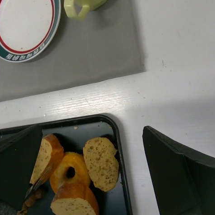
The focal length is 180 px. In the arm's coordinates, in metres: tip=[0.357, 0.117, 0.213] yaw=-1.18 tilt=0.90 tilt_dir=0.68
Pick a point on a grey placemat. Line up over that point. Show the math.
Grey placemat: at (98, 49)
Going straight down, the gripper lands at: (130, 115)
Offset right in the picture ≈ -0.058 m
Offset up in the picture ≈ 0.124 m
Picture right, in the arm's axes = (cos(yaw), sin(yaw)) = (cos(-1.18), sin(-1.18)) = (0.381, -0.925)
Picture up, in the arm's axes = (-sin(yaw), cos(yaw)) = (0.925, 0.381)
Move = offset right · picture right + offset up · picture up = -0.058 · (0.381, -0.925) + 0.124 · (0.925, 0.381) = (0.093, 0.101) m
New position = tip + move = (0.357, 0.117) + (0.093, 0.101) = (0.450, 0.218) m
Length of the move = √(0.093² + 0.101²) = 0.137 m
Lined up before the move (within 0.02 m)? 0.137 ≥ 0.02, so no
